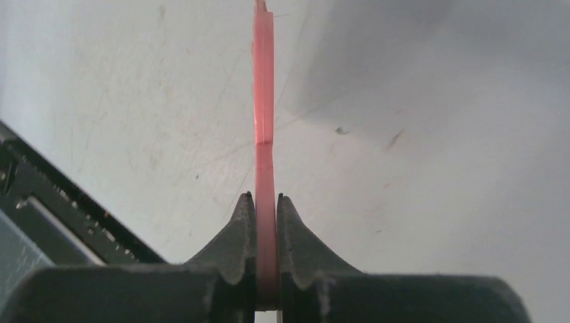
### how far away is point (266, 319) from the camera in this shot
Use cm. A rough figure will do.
10 centimetres.

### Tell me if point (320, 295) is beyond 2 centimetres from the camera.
Yes.

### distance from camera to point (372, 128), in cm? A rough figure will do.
30 centimetres.

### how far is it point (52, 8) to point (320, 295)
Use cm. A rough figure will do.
54 centimetres.

